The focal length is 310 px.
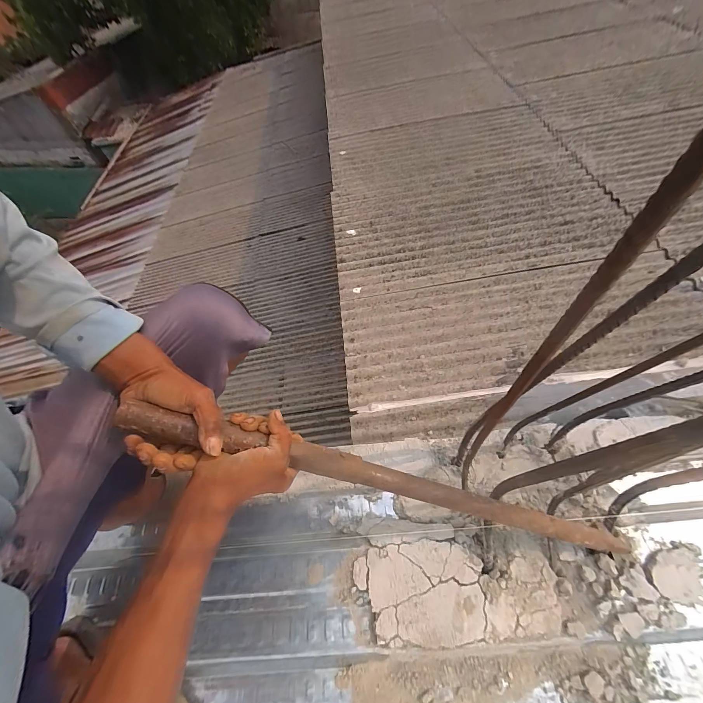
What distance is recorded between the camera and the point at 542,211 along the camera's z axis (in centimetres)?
200.9

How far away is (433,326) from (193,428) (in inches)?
55.62

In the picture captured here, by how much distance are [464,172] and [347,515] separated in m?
2.526

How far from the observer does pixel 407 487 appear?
1.248 ft

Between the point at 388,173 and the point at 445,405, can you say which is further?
the point at 388,173

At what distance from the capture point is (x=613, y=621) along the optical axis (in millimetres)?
437

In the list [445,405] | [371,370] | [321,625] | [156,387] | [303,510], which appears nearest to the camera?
[156,387]

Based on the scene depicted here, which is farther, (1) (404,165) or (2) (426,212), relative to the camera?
(1) (404,165)

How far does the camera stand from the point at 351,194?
236.2cm

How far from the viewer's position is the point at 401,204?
7.160 ft

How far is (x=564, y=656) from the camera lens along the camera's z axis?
46.2 cm

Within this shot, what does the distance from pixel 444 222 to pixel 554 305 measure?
0.880 m

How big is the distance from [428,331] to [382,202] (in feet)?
3.972

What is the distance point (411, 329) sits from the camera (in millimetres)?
1609

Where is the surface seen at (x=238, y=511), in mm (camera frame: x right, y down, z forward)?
(-218, 308, 603)

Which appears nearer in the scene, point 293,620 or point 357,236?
point 293,620

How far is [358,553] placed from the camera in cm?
50.7

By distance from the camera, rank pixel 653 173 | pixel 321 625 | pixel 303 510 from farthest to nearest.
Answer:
pixel 653 173 → pixel 303 510 → pixel 321 625

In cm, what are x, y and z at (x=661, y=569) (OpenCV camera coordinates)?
(45.2, 31.8, 45.6)

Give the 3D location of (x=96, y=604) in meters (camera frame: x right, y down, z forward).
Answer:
(-0.408, 0.405, 0.499)

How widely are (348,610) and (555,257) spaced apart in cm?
193.5

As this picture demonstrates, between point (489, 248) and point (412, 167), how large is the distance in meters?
1.032

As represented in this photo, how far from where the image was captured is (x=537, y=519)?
0.414 m
